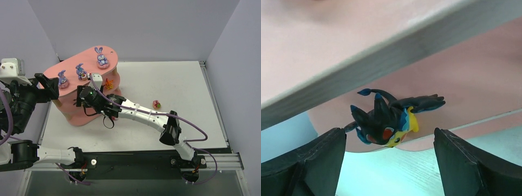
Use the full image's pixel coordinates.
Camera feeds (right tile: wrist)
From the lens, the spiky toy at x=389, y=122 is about 0.15m away.
